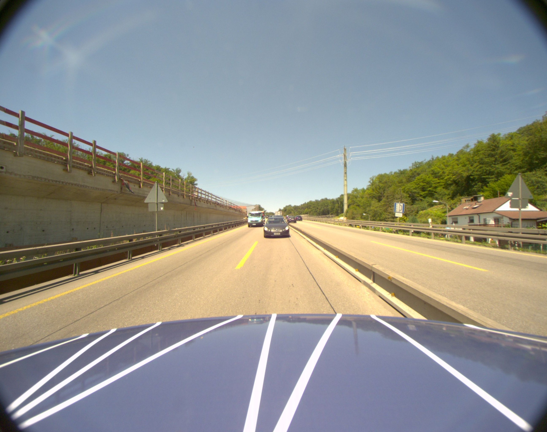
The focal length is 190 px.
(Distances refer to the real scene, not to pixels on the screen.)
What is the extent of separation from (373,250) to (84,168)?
553 inches

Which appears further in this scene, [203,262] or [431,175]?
[431,175]

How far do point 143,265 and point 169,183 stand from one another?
11.2 m

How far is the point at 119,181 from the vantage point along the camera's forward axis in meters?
11.1

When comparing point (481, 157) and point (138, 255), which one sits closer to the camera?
point (138, 255)

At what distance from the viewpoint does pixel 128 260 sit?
7.46 meters

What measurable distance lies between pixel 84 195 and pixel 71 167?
1.49 metres

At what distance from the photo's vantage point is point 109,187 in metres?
10.5

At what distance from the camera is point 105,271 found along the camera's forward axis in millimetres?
6426

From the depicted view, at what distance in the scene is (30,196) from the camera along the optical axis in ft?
25.7

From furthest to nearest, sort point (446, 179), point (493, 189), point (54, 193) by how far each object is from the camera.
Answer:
point (446, 179) → point (493, 189) → point (54, 193)

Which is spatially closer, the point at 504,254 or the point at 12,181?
the point at 12,181

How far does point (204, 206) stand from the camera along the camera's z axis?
25239mm

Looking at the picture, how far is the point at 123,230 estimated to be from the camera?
42.4 ft

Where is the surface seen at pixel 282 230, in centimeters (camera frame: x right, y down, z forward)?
(52, 88, 1341)

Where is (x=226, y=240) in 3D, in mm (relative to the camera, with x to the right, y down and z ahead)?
(-3410, 1582, 13616)

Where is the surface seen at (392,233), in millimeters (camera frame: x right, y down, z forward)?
(10287, 1333, 16752)

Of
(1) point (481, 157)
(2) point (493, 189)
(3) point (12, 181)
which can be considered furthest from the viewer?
(1) point (481, 157)

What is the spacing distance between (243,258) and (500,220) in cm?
4584

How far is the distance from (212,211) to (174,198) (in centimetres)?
1322

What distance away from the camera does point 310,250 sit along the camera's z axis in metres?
8.90

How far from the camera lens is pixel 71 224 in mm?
9580

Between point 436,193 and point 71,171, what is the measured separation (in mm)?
100331
